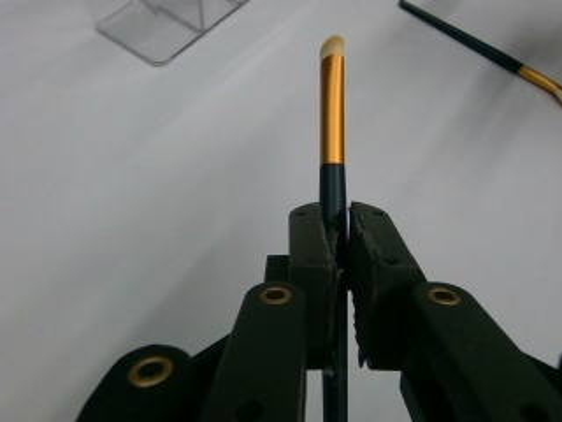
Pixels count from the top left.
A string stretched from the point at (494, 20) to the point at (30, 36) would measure 0.35 metres.
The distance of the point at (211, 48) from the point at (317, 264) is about 0.23 metres.
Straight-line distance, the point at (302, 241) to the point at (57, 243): 0.16 metres.
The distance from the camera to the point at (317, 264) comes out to 0.08 metres.
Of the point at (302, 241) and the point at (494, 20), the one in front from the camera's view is the point at (302, 241).
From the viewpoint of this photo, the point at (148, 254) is 0.19 metres away.
